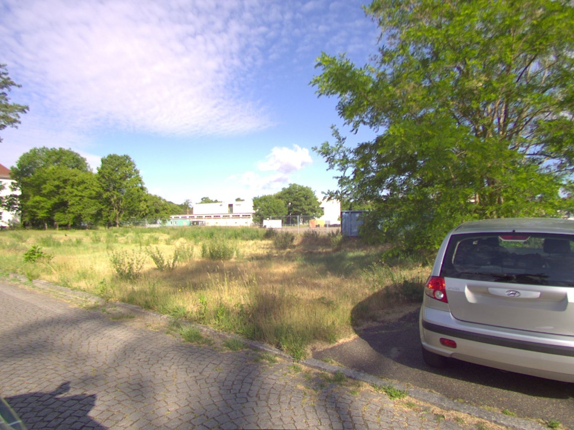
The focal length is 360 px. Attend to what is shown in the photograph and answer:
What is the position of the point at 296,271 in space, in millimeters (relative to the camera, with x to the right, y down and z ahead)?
(264, 1491, 9725)

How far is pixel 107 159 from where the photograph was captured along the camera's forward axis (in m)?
52.4

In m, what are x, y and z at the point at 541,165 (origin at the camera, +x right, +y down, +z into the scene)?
(5.25, -0.99, 7.67)

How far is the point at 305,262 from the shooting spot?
36.9 feet

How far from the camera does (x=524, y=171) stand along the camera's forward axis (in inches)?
290

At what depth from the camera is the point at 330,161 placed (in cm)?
1087

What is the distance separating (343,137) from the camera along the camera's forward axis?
10.7 m

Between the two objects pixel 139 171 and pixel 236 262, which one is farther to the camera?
pixel 139 171

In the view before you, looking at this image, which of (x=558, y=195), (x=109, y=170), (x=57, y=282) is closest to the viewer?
(x=558, y=195)

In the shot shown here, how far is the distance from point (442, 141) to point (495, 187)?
9.23 feet

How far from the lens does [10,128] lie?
50.9m

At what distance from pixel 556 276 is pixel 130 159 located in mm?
58228

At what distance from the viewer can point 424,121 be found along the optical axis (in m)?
6.66

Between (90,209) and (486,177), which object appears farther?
(90,209)

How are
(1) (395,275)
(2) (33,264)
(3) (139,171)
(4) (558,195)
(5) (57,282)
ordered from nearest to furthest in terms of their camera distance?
(4) (558,195)
(1) (395,275)
(5) (57,282)
(2) (33,264)
(3) (139,171)

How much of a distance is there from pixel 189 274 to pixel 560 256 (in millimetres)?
8490

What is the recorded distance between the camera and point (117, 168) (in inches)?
2104

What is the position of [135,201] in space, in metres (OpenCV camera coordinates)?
(-21.88, -1.95, 50.45)

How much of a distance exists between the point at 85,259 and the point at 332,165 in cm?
1041

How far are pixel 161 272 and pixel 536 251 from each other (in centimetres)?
929

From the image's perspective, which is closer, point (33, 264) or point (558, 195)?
point (558, 195)

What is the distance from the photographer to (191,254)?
1218 centimetres

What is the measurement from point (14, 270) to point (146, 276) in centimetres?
453
